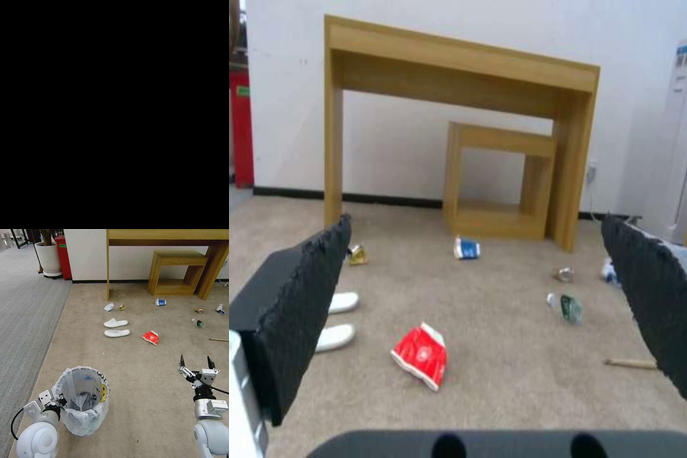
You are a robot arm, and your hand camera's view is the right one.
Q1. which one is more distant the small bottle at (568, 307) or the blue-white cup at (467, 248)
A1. the blue-white cup

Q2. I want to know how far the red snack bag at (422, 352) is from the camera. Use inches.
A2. 32.2 in

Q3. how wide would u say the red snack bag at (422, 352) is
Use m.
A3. 0.139 m

